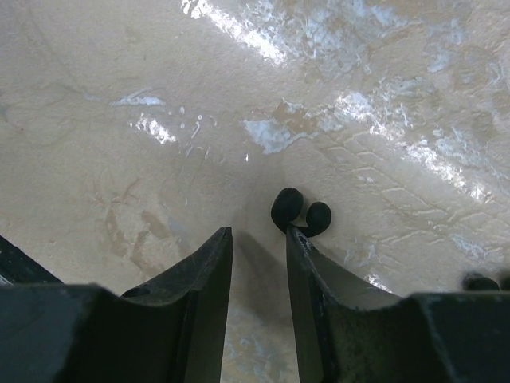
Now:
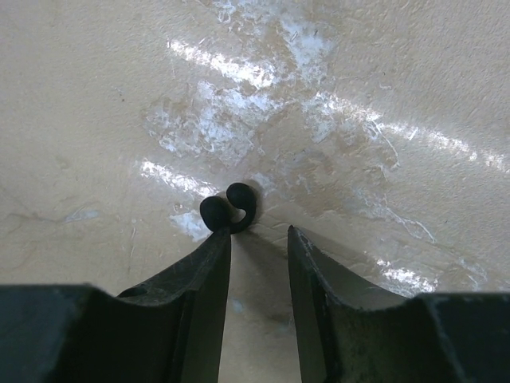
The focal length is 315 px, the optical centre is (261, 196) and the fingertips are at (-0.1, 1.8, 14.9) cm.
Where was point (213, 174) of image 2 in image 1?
[307, 83]
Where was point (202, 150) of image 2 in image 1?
[302, 55]
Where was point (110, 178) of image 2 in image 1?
[185, 64]
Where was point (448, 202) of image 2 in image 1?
out of view
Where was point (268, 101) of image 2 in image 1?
[391, 16]
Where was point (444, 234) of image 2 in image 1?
out of view
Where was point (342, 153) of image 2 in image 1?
[454, 90]
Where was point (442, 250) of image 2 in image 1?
out of view
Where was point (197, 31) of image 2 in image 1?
out of view
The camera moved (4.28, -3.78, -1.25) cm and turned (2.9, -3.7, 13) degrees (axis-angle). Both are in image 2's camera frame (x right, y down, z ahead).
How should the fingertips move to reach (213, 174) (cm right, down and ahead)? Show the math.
Match in image 1: (307, 83)
Lens distortion: small
Corrected for the turn = (307, 83) rotated by (-2.9, 3.7, -13) degrees = (302, 90)
Shift in x = 302 - 213 = 89 px
Pixels from centre = 302 - 261 = 41 px
Depth = (focal length · move right - pixels from centre · move ahead) / shift = (315 · 4.28 - 41 · (-1.25)) / 89 = (1348.2 - (-51.25)) / 89 = 1399.45 / 89 = 15.7 cm
Right of the camera = (x - centre x) · depth / focal length = (213 - 261) · 15.7 / 315 = -2.4 cm
Down from the camera = (y - centre y) · depth / focal length = (174 - 196) · 15.7 / 315 = -1.1 cm
From the fingertips = (right, down, depth) - fingertips = (-2.4, -1.1, 15.7) - (-0.1, 1.8, 14.9) = (-2.3, -2.9, 0.8) cm
Is that point where the fingertips would close? no
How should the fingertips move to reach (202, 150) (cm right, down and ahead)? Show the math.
Match in image 1: (302, 55)
Lens distortion: small
Corrected for the turn = (302, 55) rotated by (-2.9, 3.7, -13) degrees = (291, 65)
Shift in x = 291 - 202 = 89 px
Pixels from centre = 291 - 261 = 30 px
Depth = (focal length · move right - pixels from centre · move ahead) / shift = (315 · 4.28 - 30 · (-1.25)) / 89 = (1348.2 - (-37.5)) / 89 = 1385.7 / 89 = 15.6 cm
Right of the camera = (x - centre x) · depth / focal length = (202 - 261) · 15.6 / 315 = -2.9 cm
Down from the camera = (y - centre y) · depth / focal length = (150 - 196) · 15.6 / 315 = -2.3 cm
From the fingertips = (right, down, depth) - fingertips = (-2.9, -2.3, 15.6) - (-0.1, 1.8, 14.9) = (-2.8, -4.1, 0.7) cm
Is that point where the fingertips would close? no
